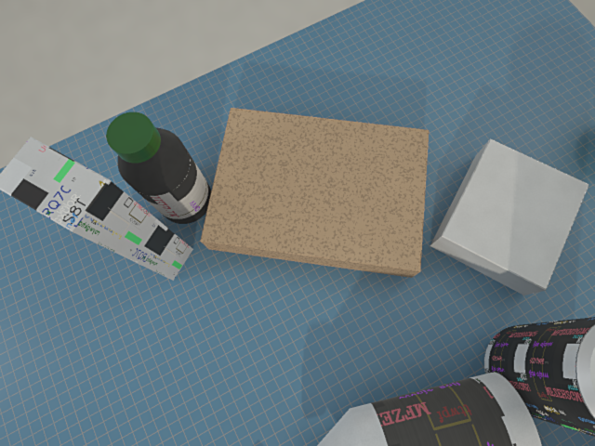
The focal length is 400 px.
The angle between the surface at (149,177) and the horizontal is 64°.
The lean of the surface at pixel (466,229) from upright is 90°.
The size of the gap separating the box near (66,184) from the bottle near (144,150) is 1.2 cm.
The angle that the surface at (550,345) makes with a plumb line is 0°.
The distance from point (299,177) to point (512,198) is 17.2 cm.
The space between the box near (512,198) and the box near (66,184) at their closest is 20.5 cm.
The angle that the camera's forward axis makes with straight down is 17°.
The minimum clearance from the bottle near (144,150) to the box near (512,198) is 19.7 cm.
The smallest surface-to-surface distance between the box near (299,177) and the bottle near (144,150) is 0.7 cm.
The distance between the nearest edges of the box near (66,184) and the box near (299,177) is 1.4 cm.
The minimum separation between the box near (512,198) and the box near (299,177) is 1.4 cm.
